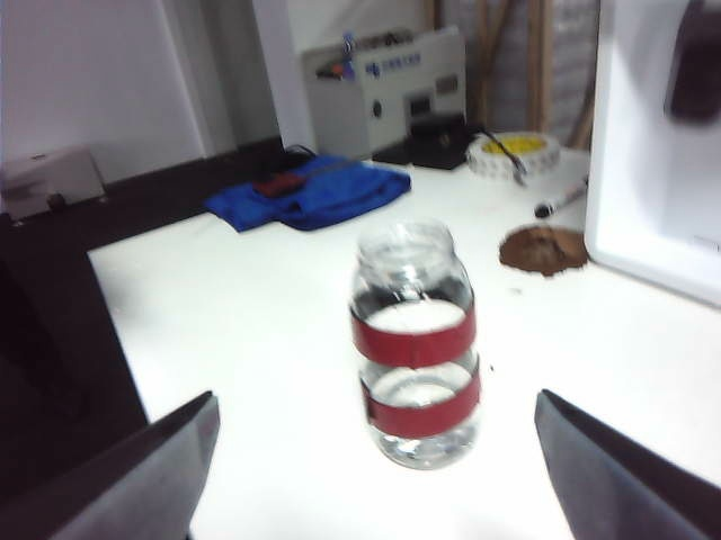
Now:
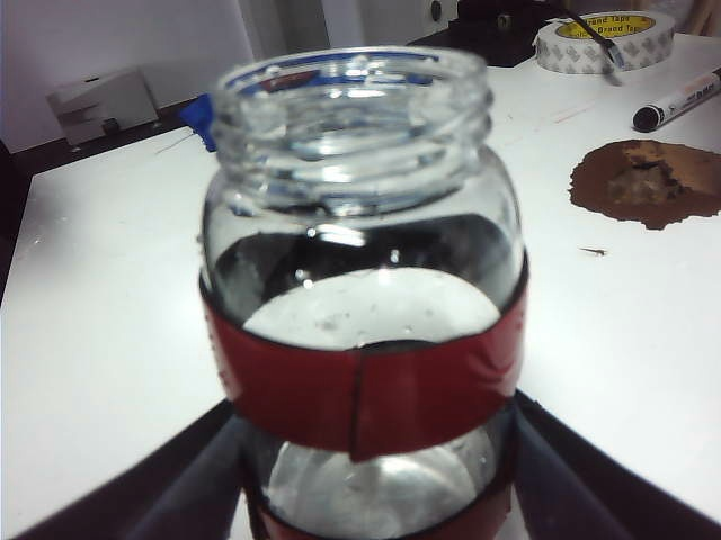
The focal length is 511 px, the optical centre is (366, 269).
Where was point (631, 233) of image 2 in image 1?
[535, 279]
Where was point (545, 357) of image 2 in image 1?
[494, 343]
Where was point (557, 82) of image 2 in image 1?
[484, 184]
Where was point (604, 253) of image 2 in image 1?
[520, 291]
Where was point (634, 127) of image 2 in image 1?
[535, 216]
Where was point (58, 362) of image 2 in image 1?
[191, 369]
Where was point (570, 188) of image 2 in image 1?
[499, 254]
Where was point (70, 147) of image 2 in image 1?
[12, 222]
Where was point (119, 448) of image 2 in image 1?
[260, 406]
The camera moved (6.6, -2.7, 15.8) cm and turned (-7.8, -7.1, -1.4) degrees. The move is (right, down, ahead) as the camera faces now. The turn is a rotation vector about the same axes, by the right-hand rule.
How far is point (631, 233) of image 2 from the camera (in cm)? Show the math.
In image 1: (535, 279)
Lens distortion: small
Without the rotation = (535, 279) rotated by (7.8, 7.1, 1.4) degrees = (611, 213)
Disparity in x = 611 - 631 = -20 px
Pixels from centre = 611 - 366 = 245 px
Depth = (focal length * move right - pixels from centre * move ahead) / disparity = (511 * 6.6 - 245 * 15.8) / (-20) = (3372.6 - 3871) / (-20) = -498.4 / (-20) = 24.9 cm
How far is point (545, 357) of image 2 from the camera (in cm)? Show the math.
In image 1: (494, 343)
Lens distortion: small
Without the rotation = (494, 343) rotated by (7.8, 7.1, 1.4) degrees = (561, 278)
Disparity in y = 278 - 357 = -79 px
Pixels from centre = 278 - 269 = 9 px
Depth = (focal length * move down - pixels from centre * move ahead) / disparity = (511 * (-2.7) - 9 * 15.8) / (-79) = (-1379.7 - 142.2) / (-79) = -1521.9 / (-79) = 19.3 cm
